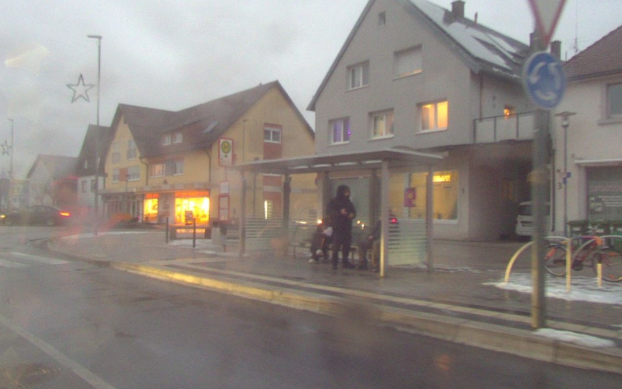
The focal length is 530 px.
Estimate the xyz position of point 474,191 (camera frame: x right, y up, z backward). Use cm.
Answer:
(704, 13, -2365)

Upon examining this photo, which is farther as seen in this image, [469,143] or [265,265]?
[469,143]

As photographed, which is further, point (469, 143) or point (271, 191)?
point (271, 191)

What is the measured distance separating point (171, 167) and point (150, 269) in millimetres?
36800

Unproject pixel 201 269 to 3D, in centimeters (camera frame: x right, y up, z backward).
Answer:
(-212, -142, -1011)

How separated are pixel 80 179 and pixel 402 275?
216 feet

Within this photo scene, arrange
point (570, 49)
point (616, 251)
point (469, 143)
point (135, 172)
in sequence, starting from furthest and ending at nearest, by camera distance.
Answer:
point (135, 172) > point (469, 143) > point (616, 251) > point (570, 49)

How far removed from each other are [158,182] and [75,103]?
26572 mm

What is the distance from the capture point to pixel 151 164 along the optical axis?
1941 inches

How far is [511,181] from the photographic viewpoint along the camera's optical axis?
26621 millimetres

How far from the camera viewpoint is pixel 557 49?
5.71 meters

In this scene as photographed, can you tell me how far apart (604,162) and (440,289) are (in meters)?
15.0

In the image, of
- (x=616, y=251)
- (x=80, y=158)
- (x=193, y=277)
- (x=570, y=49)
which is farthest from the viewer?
(x=80, y=158)

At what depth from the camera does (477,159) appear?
23.9 meters

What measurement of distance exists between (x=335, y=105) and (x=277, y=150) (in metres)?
16.5

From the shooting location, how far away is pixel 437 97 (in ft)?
81.0

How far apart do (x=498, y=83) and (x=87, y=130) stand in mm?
54850

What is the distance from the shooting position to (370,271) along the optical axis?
35.8 feet

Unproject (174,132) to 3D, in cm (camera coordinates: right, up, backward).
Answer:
(-1231, 545, -4677)

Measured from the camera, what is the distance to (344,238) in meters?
11.1

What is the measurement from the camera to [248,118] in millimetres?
43586

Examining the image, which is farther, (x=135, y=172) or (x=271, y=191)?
(x=135, y=172)

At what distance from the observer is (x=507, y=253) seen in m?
25.6
